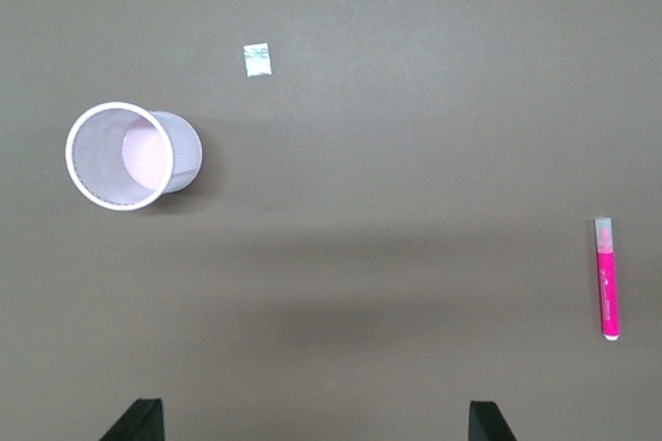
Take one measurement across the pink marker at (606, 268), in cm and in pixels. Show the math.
Physical size ≈ 13.3 cm
Endpoints: (602, 218), (612, 340)
Size in pixels = √((612 − 602)² + (340 − 218)²) = 122 px
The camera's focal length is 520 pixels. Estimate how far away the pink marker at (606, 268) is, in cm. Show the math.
Depth = focal length × physical size / size in pixels = 520 × 13.3 / 122 = 56.7 cm
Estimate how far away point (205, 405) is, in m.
0.572
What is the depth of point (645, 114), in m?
0.518
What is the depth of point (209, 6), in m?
0.505
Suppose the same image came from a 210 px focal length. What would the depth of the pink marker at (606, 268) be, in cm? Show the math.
Depth = focal length × physical size / size in pixels = 210 × 13.3 / 122 = 22.9 cm
